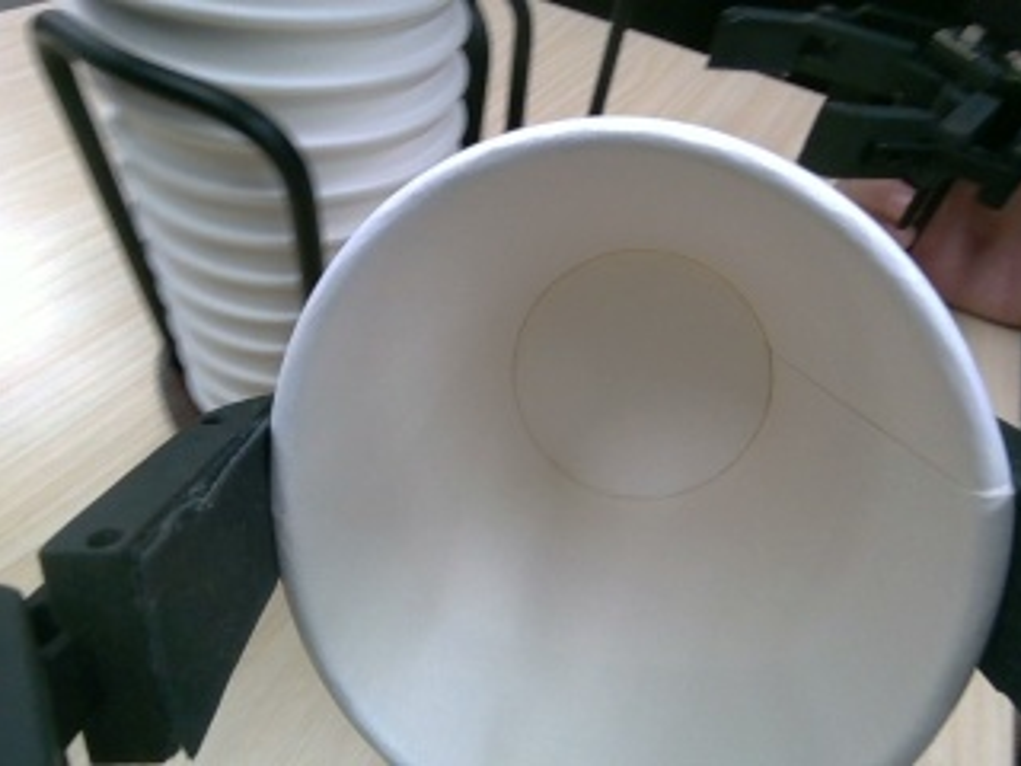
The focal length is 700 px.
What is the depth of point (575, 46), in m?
0.505
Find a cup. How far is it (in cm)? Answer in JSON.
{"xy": [639, 445], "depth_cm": 12.0}
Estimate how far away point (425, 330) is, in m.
0.091
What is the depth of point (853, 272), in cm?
7.0
